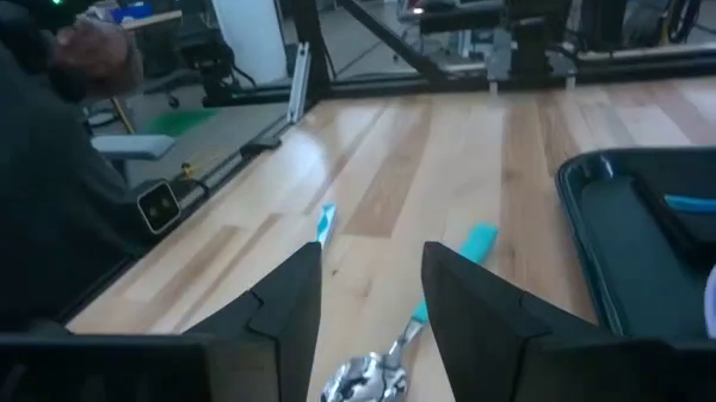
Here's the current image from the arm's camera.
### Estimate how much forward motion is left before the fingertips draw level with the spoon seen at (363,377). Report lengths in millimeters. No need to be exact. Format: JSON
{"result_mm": 63}

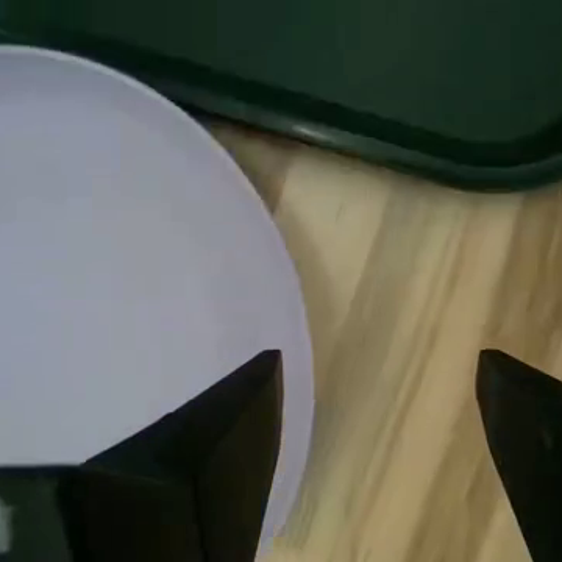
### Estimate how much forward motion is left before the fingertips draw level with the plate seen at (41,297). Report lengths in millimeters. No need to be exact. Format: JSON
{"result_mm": 97}

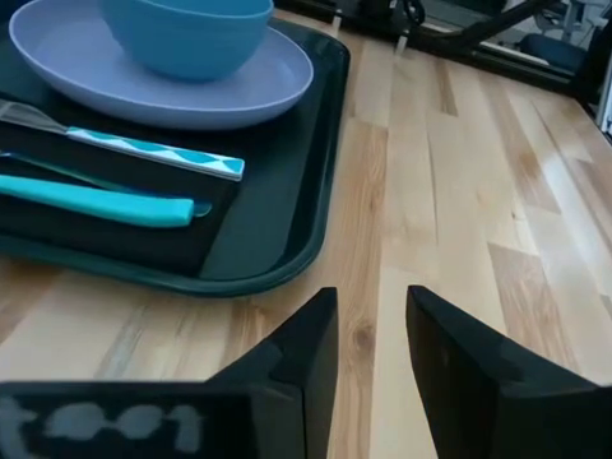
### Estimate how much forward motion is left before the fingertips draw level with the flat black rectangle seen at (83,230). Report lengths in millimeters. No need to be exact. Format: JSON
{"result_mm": 107}

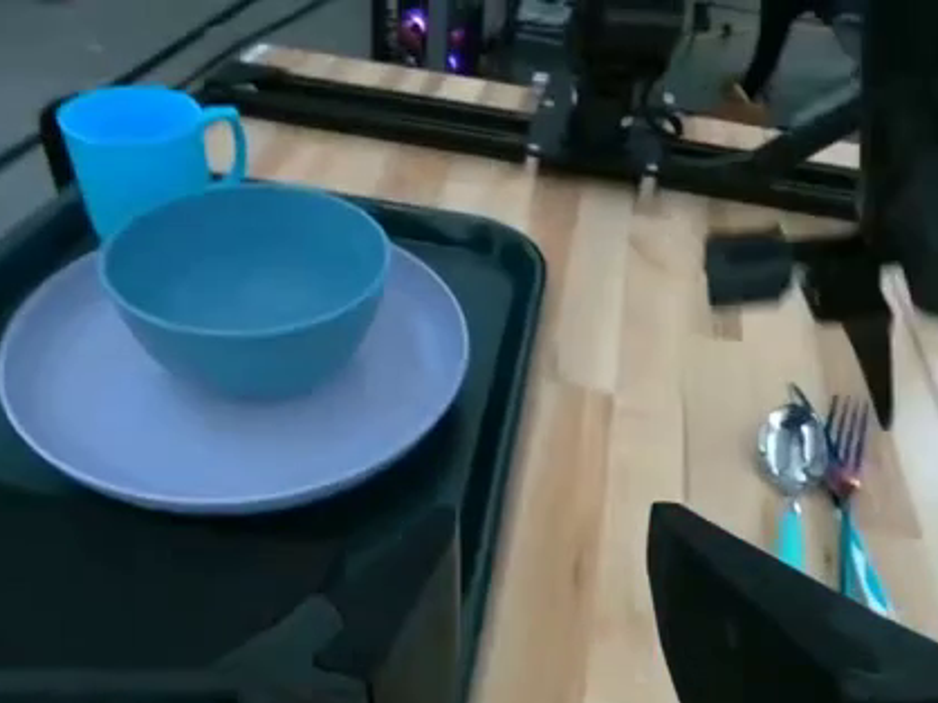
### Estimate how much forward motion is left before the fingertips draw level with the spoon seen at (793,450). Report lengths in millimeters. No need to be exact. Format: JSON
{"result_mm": 279}

